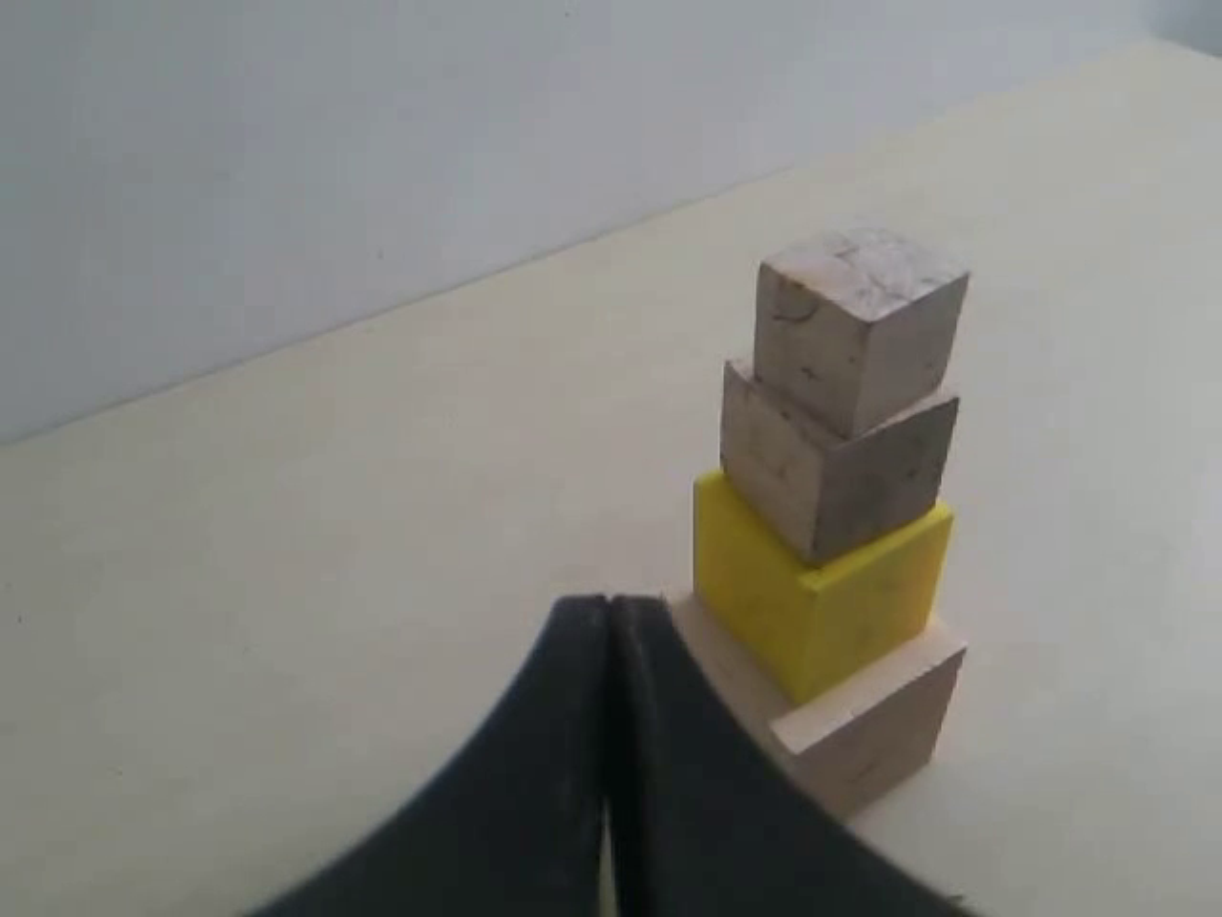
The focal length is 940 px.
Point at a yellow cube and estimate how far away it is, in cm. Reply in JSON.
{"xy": [812, 621], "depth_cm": 29.5}
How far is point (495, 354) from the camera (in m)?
0.629
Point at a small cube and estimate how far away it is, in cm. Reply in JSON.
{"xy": [863, 736], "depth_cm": 33.4}
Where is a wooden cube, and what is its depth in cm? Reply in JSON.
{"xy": [860, 306], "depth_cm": 24.2}
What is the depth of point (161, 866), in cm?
38.1
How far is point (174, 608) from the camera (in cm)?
48.1
